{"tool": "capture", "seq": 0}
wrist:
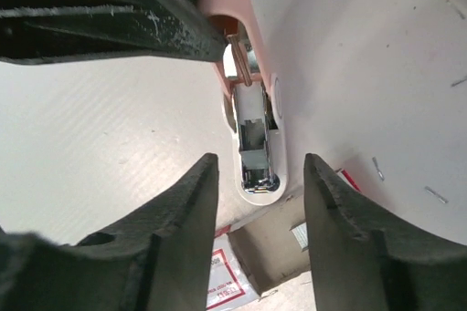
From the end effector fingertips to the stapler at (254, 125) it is five centimetres.
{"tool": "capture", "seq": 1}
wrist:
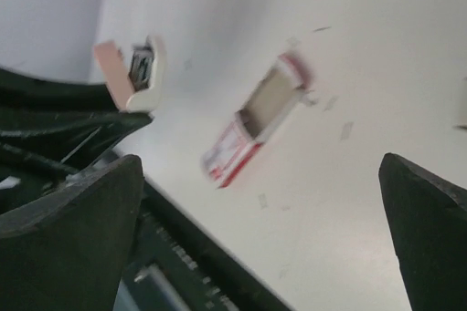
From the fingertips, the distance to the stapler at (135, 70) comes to eighteen centimetres.
